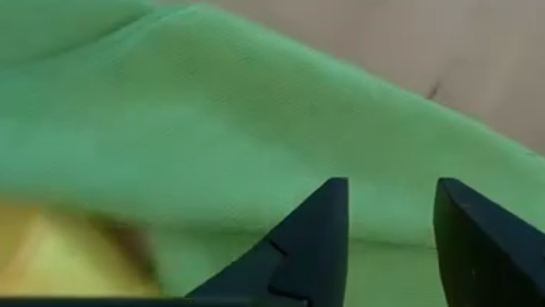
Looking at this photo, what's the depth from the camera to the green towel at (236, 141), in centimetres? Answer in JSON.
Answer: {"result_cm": 20.8}
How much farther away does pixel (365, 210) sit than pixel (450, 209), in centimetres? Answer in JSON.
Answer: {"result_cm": 13.7}
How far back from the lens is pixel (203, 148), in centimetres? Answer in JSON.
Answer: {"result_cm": 20.2}
